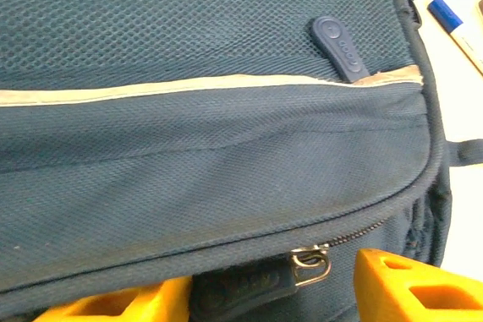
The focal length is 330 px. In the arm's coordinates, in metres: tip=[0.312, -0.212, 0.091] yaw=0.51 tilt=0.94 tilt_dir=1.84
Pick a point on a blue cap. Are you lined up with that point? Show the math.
Blue cap: pixel (438, 8)
Where the gripper would land, going straight down: (270, 265)
Error right in the picture ≈ 0.181 m
Error up in the picture ≈ 0.233 m
Picture right, in the arm's axes = (cos(yaw), sin(yaw)) = (cos(0.51), sin(0.51)) = (0.873, 0.488)
Picture up, in the arm's axes = (-sin(yaw), cos(yaw)) = (-0.488, 0.873)
Move = error right × picture right + error up × picture up = 0.181 × (0.873, 0.488) + 0.233 × (-0.488, 0.873) = (0.044, 0.292) m
Goal = tip + move = (0.312, -0.212) + (0.044, 0.292) = (0.356, 0.080) m
Length of the move = √(0.044² + 0.292²) = 0.295 m
Lined up (within 0.02 m)? 0.295 ≥ 0.02, so no
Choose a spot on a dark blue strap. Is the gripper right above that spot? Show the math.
Dark blue strap: pixel (472, 151)
Where the gripper would land, going straight down: (270, 265)
Error right in the picture ≈ 0.183 m
Error up in the picture ≈ 0.094 m
Picture right, in the arm's axes = (cos(yaw), sin(yaw)) = (cos(0.51), sin(0.51)) = (0.873, 0.488)
Picture up, in the arm's axes = (-sin(yaw), cos(yaw)) = (-0.488, 0.873)
Move = error right × picture right + error up × picture up = 0.183 × (0.873, 0.488) + 0.094 × (-0.488, 0.873) = (0.114, 0.171) m
Goal = tip + move = (0.312, -0.212) + (0.114, 0.171) = (0.426, -0.041) m
Length of the move = √(0.114² + 0.171²) = 0.206 m
Lined up (within 0.02 m)? 0.206 ≥ 0.02, so no
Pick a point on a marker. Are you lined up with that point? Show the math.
Marker: pixel (452, 24)
Where the gripper would land, going straight down: (270, 265)
Error right in the picture ≈ 0.193 m
Error up in the picture ≈ 0.218 m
Picture right, in the arm's axes = (cos(yaw), sin(yaw)) = (cos(0.51), sin(0.51)) = (0.873, 0.488)
Picture up, in the arm's axes = (-sin(yaw), cos(yaw)) = (-0.488, 0.873)
Move = error right × picture right + error up × picture up = 0.193 × (0.873, 0.488) + 0.218 × (-0.488, 0.873) = (0.062, 0.284) m
Goal = tip + move = (0.312, -0.212) + (0.062, 0.284) = (0.374, 0.072) m
Length of the move = √(0.062² + 0.284²) = 0.291 m
Lined up (within 0.02 m)? 0.291 ≥ 0.02, so no
